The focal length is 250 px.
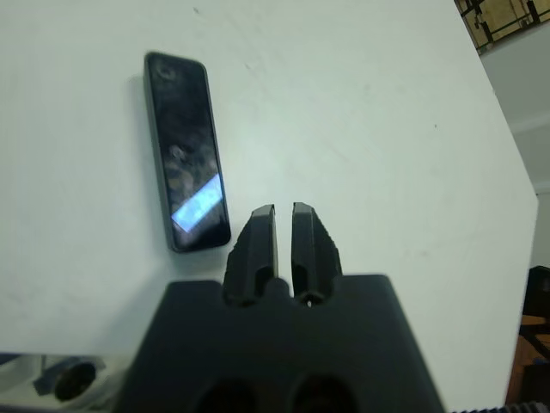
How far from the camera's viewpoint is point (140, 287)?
0.384 ft

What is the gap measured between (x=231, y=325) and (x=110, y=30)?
14.9cm

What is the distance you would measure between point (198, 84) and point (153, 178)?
0.165 feet

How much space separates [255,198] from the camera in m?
0.154

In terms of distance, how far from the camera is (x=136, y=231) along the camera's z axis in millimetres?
118

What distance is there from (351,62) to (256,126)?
0.396ft

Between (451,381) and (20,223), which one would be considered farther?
(451,381)

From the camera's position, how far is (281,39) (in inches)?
6.94

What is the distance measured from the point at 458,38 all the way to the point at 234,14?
0.363m

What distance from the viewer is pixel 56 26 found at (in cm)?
10.6

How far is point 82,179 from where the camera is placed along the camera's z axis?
0.357 ft

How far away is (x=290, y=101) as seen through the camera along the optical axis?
17.5cm

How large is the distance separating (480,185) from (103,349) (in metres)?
0.426

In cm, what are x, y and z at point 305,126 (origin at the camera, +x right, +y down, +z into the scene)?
(1.5, -6.7, 18.1)

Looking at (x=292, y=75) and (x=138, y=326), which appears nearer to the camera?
(x=138, y=326)

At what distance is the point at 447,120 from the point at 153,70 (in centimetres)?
32.3

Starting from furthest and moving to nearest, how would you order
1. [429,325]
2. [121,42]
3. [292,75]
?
[429,325] → [292,75] → [121,42]

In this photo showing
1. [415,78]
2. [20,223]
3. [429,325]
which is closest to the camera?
[20,223]

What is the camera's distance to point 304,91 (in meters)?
0.184

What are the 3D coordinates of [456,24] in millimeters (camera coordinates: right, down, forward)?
(247, -281, 356)

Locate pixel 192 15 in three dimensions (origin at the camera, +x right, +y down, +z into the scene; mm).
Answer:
(-52, -116, 142)

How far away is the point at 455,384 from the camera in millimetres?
258

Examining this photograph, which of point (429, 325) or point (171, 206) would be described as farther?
point (429, 325)
